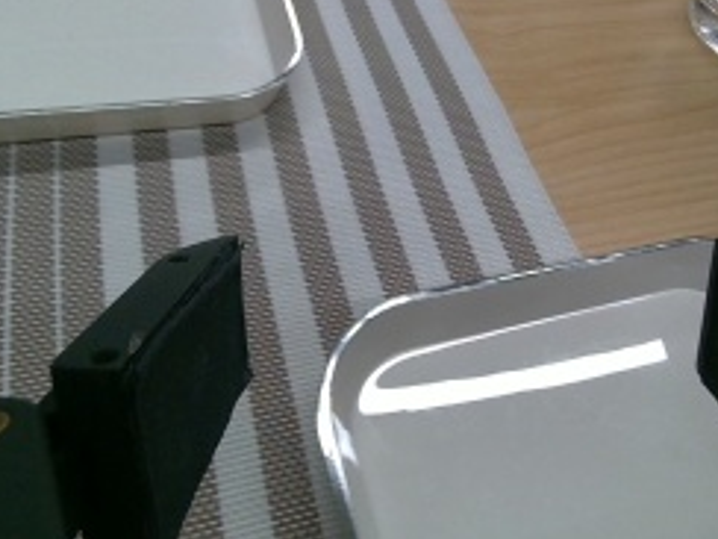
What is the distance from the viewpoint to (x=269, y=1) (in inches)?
10.15

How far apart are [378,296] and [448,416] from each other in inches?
1.73

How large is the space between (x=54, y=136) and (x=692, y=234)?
0.225 meters

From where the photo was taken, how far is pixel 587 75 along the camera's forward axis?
26.9 cm

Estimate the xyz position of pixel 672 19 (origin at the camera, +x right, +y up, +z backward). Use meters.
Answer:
(0.158, 0.126, -0.302)

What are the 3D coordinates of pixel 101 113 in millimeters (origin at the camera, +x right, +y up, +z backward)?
(-83, 51, -213)

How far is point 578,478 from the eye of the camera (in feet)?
0.555

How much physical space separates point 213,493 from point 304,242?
0.257 ft

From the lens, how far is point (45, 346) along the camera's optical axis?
0.180m

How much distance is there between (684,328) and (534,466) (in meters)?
0.069

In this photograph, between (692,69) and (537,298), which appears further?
(692,69)

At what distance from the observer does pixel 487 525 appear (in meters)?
0.161

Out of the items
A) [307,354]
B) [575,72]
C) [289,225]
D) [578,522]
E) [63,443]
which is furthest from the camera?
[575,72]

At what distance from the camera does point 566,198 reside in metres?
0.229

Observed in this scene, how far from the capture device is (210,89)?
0.237 meters

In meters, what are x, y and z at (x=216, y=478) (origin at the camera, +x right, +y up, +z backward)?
(-0.035, -0.052, -0.166)

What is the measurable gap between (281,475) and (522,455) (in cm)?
6.4

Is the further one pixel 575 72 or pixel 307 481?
pixel 575 72

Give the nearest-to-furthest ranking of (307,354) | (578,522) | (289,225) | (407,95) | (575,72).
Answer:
(578,522), (307,354), (289,225), (407,95), (575,72)

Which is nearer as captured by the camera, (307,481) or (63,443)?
(63,443)

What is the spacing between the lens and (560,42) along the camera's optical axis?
0.918 feet

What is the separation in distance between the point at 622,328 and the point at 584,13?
17.7 cm

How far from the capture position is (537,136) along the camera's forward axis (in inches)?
9.63
